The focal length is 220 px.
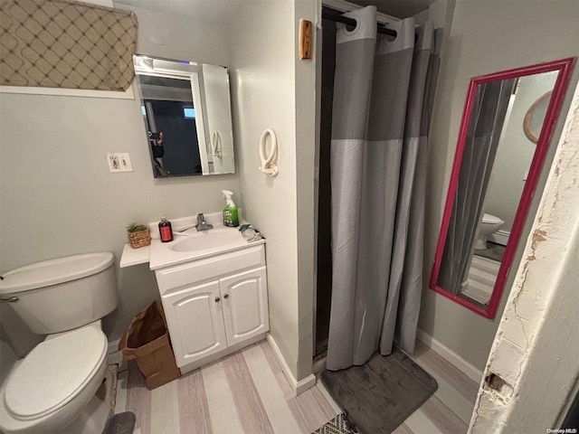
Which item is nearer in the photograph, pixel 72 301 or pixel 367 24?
pixel 367 24

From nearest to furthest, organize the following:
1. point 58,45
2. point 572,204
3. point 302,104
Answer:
point 572,204 → point 302,104 → point 58,45

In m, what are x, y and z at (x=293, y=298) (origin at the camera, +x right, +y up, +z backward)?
(0.02, -0.43, -1.15)

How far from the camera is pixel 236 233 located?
5.04 ft

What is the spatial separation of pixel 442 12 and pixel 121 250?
7.56ft

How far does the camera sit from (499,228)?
1.12 metres

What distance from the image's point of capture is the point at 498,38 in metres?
1.01

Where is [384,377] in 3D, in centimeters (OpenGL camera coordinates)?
(59, -100, -135)

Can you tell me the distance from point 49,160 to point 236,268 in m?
1.18

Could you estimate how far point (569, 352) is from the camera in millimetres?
307

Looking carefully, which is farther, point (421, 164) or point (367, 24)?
point (421, 164)

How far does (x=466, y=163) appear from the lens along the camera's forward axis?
1.20 m

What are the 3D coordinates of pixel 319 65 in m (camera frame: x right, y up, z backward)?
(0.13, 0.65, -0.93)

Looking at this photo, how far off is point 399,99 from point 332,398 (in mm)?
1649

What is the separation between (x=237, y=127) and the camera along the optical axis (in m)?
1.57

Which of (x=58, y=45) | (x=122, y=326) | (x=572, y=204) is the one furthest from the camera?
(x=122, y=326)

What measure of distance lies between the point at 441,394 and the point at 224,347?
132 cm

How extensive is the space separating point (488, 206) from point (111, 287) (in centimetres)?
220

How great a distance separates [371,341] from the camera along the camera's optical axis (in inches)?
55.1

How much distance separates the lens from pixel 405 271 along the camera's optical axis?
1.35 metres

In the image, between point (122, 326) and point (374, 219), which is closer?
point (374, 219)

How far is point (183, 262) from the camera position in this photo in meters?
1.19

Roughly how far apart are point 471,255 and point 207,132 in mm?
1840
